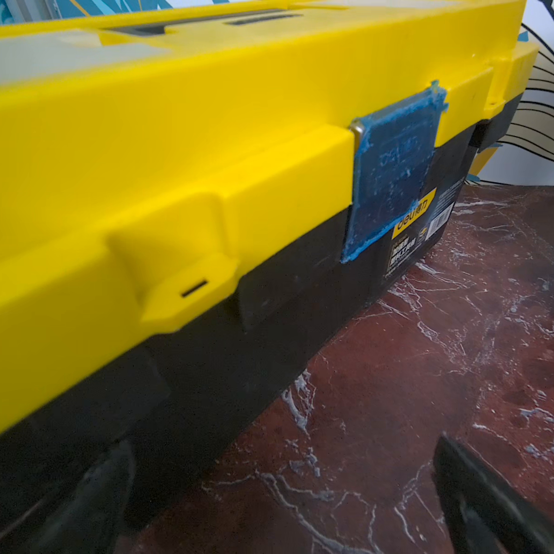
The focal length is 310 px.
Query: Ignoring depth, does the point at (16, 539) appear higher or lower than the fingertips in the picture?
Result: lower
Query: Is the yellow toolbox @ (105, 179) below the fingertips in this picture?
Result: no
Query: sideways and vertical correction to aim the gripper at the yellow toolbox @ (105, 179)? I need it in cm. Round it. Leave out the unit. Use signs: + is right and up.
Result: -4, +8
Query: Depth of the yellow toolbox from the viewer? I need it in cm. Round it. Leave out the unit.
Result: 7
